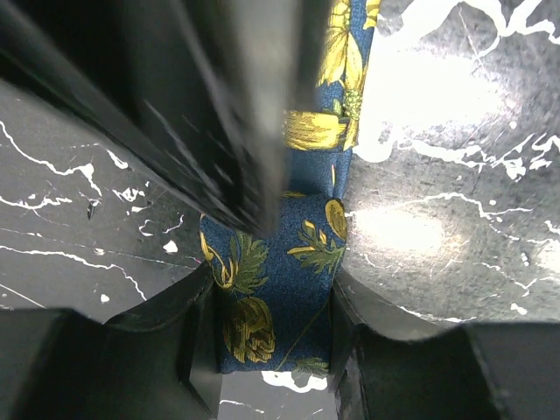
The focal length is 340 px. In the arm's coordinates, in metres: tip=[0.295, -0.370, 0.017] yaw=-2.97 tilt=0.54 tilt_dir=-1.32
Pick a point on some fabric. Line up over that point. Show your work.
Fabric: pixel (275, 280)
Spot straight below the gripper: (276, 257)
Error right in the image ≈ 0.002 m
Error up in the image ≈ 0.016 m, ignoring height (the point only appears below the landing spot because of the viewpoint)
Image right, in the arm's axes = (cos(yaw), sin(yaw)) = (cos(-2.97), sin(-2.97)) = (-0.985, -0.171)
Image up, in the arm's axes = (-sin(yaw), cos(yaw)) = (0.171, -0.985)
Move = error right * image right + error up * image up = 0.002 * (-0.985, -0.171) + 0.016 * (0.171, -0.985) = (0.001, -0.016) m
Goal = tip + move = (0.295, -0.370) + (0.001, -0.016) = (0.296, -0.386) m
Distance to move = sqrt(0.001^2 + (-0.016)^2) = 0.016 m
Lined up before the move (within 0.02 m)? 0.016 < 0.02, so yes
